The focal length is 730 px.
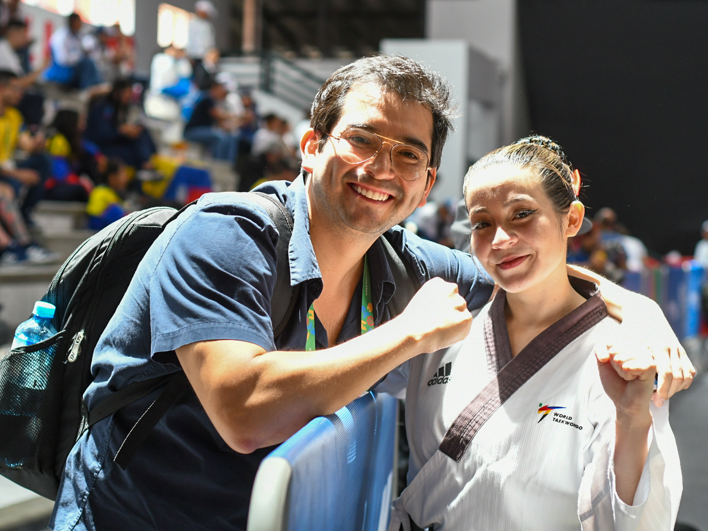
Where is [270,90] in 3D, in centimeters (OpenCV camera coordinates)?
(-151, -317, 1322)

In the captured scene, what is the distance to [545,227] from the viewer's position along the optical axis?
59.5 inches

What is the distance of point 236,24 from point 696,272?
1275cm

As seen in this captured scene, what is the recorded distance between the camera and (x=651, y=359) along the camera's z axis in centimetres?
122

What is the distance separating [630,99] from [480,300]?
1158 cm

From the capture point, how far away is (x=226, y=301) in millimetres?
1178

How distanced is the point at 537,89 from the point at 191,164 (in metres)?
8.77

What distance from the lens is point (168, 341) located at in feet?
3.88

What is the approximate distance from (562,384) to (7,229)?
5.04m

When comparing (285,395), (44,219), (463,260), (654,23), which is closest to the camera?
(285,395)

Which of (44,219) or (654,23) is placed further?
(654,23)

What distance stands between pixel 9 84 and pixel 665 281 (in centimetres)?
693

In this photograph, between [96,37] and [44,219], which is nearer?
[44,219]

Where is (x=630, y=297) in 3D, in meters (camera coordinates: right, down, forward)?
(0.60, 0.07, 1.59)

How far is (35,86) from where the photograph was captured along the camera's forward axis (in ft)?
24.9

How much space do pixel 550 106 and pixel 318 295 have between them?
13.6m

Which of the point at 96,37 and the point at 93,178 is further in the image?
the point at 96,37

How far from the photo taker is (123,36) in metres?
9.28

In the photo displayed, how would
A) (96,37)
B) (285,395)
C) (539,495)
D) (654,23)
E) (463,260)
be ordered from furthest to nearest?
1. (654,23)
2. (96,37)
3. (463,260)
4. (539,495)
5. (285,395)

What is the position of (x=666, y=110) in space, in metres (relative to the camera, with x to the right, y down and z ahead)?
(5.59, -2.77, 13.10)

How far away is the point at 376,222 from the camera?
4.95 ft

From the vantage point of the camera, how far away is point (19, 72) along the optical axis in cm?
714

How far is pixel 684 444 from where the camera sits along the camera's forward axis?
5.37m
